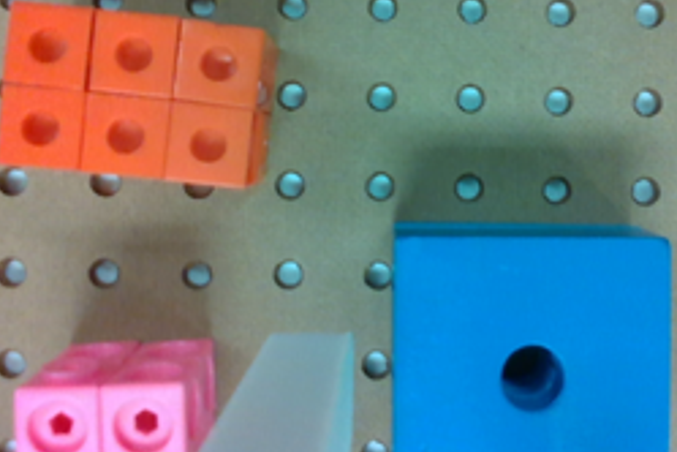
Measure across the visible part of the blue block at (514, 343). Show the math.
Actual span ≈ 6.9 cm
Opposite edges: (395, 343), (670, 343)
Apparent span = 670 − 395 = 275 px
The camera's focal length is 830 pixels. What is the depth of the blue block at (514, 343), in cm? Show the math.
Depth = focal length × actual span ÷ apparent span = 830 × 6.9 ÷ 275 = 20.8 cm
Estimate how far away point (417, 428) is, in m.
0.21
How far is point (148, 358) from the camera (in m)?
0.22
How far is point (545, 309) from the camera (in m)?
0.21
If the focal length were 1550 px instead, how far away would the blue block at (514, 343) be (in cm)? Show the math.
Depth = focal length × actual span ÷ apparent span = 1550 × 6.9 ÷ 275 = 38.9 cm
